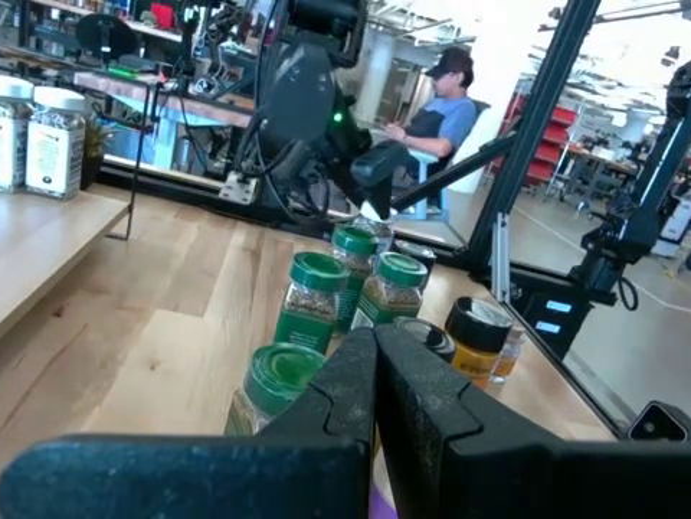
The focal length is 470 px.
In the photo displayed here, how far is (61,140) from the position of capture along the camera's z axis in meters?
0.46

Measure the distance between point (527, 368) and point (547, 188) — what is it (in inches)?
177.76

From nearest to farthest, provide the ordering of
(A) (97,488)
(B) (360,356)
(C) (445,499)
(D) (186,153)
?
(A) (97,488) < (C) (445,499) < (B) (360,356) < (D) (186,153)

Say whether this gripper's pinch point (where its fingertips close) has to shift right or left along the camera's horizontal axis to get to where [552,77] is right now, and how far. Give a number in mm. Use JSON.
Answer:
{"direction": "right", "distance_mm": 303}

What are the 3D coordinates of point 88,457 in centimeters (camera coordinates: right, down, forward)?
(-1.9, 1.5, 3.3)

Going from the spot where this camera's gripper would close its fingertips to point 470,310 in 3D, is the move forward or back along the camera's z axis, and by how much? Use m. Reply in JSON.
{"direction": "forward", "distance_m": 0.259}

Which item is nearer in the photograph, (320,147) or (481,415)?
(481,415)

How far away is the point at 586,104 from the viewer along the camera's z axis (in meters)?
4.30

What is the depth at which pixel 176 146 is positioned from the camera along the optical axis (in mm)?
2324

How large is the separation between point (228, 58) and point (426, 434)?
3.18 m

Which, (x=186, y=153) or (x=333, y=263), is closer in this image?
(x=333, y=263)

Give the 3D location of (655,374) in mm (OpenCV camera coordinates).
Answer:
(1851, 684, 2833)

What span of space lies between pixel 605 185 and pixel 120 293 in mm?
4840

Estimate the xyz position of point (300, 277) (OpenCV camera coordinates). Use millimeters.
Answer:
(-34, 13, 344)

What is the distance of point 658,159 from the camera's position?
75.5cm

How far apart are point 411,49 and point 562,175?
1881 mm

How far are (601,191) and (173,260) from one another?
15.544ft

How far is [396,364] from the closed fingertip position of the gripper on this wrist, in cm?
2.8

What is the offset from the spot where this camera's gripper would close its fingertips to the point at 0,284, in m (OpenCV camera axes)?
(-0.249, -0.002, 0.207)

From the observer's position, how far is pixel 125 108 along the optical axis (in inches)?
88.80

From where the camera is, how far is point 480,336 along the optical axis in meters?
0.35

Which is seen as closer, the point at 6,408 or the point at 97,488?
the point at 97,488

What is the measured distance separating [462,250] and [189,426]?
611 millimetres

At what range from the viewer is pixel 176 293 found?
466 mm

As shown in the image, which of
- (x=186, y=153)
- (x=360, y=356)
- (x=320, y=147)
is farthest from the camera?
(x=186, y=153)

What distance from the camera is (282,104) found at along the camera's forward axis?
0.41m

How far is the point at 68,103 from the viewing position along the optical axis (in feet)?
1.52
